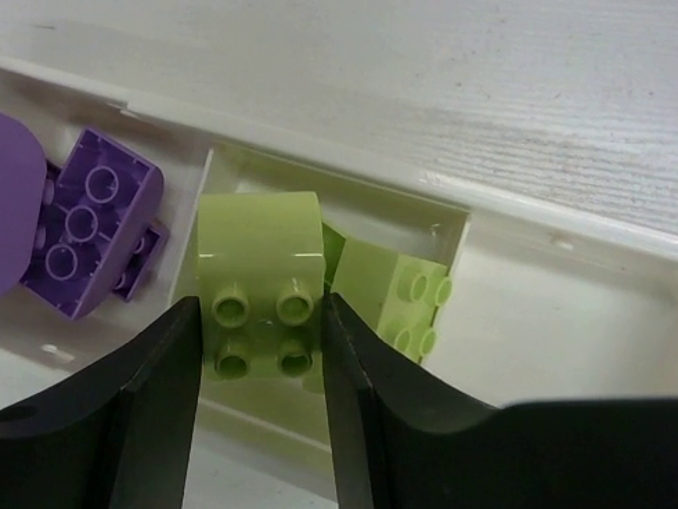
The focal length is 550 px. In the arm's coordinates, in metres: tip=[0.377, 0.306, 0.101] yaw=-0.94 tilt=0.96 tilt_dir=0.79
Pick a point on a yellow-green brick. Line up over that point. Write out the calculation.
Yellow-green brick: pixel (258, 263)
Going straight down, the gripper lands at: (261, 307)
Offset right in the picture ≈ 0.002 m
Offset up in the picture ≈ 0.012 m
Picture right, in the arm's axes = (cos(yaw), sin(yaw)) = (cos(-0.94), sin(-0.94)) = (0.590, -0.808)
Picture up, in the arm's axes = (-sin(yaw), cos(yaw)) = (0.808, 0.590)
Move = offset right × picture right + offset up × picture up = 0.002 × (0.590, -0.808) + 0.012 × (0.808, 0.590) = (0.011, 0.005) m
Goal = tip + move = (0.377, 0.306) + (0.011, 0.005) = (0.388, 0.311) m
Distance to move = √(0.011² + 0.005²) = 0.012 m
Lined up before moving (within 0.02 m)? 0.012 < 0.02, so yes
